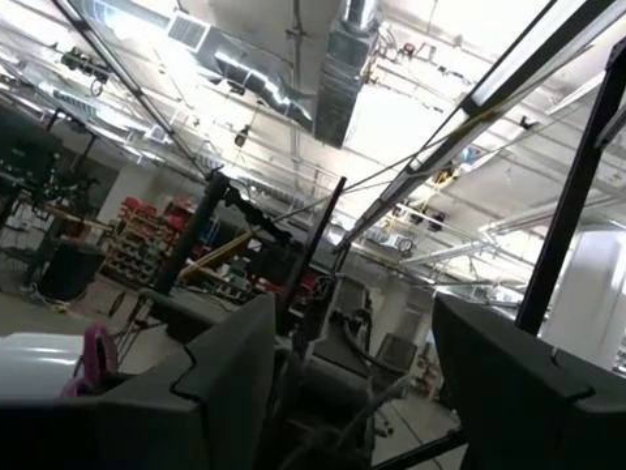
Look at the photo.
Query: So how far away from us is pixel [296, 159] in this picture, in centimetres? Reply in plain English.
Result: From the viewpoint of this photo, pixel [296, 159] is 515.1 centimetres away.
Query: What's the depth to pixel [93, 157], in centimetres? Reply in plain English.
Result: Along the camera's viewing axis, pixel [93, 157] is 473.5 centimetres out.
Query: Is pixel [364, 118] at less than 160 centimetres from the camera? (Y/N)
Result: N
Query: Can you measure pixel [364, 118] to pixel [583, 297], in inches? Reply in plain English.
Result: A string stretched from pixel [364, 118] to pixel [583, 297] would measure 95.5 inches.
